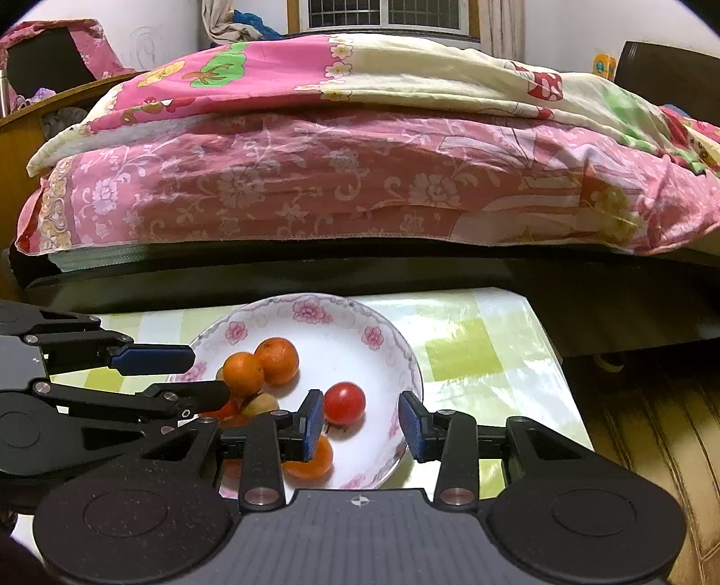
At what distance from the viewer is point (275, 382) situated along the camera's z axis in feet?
0.76

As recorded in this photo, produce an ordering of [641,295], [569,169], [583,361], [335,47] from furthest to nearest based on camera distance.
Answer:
[583,361] > [641,295] > [335,47] > [569,169]

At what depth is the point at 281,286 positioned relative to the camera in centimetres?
30.1

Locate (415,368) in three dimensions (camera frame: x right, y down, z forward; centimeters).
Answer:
(3.4, 3.2, 21.0)

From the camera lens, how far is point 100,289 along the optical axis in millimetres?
300

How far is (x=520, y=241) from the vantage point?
0.28 metres

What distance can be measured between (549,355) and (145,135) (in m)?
0.44

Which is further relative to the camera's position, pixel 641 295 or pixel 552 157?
pixel 641 295

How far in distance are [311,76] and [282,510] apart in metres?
0.36

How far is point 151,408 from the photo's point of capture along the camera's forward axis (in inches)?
4.50

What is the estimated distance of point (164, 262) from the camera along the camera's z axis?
29.3 centimetres

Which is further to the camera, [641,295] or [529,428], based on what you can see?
[641,295]

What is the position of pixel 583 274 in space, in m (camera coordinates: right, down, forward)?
(0.235, -0.046, 0.296)

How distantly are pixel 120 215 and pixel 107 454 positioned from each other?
0.28 m

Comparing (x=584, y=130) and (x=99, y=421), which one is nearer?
(x=99, y=421)

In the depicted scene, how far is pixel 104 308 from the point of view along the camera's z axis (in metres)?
0.32

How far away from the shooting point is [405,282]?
301mm

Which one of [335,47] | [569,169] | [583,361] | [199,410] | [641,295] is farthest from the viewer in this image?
[583,361]

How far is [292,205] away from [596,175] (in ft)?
0.93

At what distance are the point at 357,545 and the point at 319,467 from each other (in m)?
0.14

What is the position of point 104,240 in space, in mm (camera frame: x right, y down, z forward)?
(-282, -85, 278)

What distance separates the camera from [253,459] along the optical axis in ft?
0.23

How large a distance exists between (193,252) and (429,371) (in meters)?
0.24
